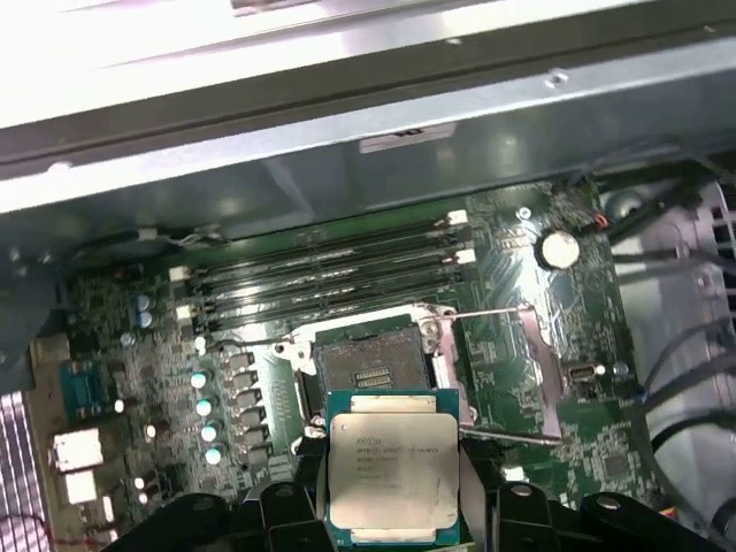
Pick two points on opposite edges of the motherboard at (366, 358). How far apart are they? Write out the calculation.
Actual size: about 30.8 cm
Endpoints: (59, 383), (629, 338)
Size in the image = sqrt((629 - 59)^2 + (383 - 338)^2) = 572 px
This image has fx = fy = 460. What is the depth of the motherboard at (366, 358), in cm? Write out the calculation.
Distance from the camera = focal length * actual size / size in the image = 460 * 30.8 / 572 = 24.8 cm
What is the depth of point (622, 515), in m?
0.100
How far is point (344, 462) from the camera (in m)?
0.152
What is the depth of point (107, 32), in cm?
27.5
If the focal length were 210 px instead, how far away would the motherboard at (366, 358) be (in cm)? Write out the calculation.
Distance from the camera = focal length * actual size / size in the image = 210 * 30.8 / 572 = 11.3 cm
